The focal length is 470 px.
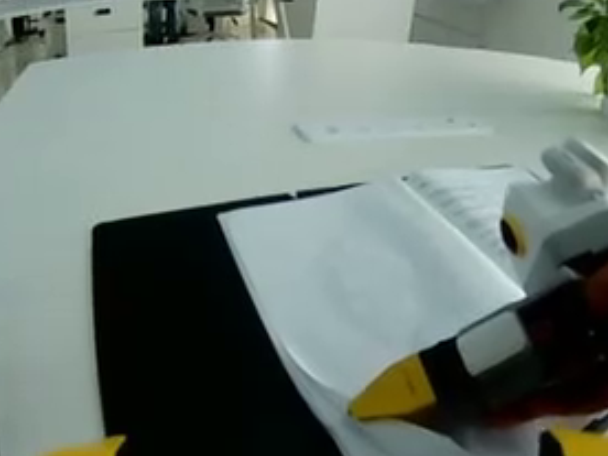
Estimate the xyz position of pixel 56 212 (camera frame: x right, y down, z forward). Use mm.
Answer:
(-232, -15, 390)

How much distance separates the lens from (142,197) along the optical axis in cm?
42.1

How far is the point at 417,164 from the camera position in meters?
0.515

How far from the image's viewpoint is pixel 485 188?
0.456m

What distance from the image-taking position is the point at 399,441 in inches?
8.81

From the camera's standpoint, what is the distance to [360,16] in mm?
2807

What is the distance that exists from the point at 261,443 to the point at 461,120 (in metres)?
0.581

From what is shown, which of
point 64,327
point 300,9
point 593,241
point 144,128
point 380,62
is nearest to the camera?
point 593,241

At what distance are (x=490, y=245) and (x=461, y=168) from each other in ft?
0.559

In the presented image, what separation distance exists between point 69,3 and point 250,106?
1.893 m

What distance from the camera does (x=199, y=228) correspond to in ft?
1.256

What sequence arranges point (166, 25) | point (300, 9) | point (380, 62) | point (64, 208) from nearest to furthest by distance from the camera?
point (64, 208) < point (380, 62) < point (300, 9) < point (166, 25)

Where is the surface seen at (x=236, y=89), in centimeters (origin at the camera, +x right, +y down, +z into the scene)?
(-10.8, -21.8, 70.7)

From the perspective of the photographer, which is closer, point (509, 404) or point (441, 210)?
point (509, 404)

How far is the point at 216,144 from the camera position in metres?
0.526

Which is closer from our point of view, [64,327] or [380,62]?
[64,327]

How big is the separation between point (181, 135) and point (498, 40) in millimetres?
3054

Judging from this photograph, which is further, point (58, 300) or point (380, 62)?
point (380, 62)

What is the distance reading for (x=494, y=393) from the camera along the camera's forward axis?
8.19 inches

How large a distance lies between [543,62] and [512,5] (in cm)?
188.5

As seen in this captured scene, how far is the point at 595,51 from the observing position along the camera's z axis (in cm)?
77.7

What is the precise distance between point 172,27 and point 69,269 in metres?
4.361

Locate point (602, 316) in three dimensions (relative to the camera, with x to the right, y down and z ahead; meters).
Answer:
(0.144, 0.043, 0.190)
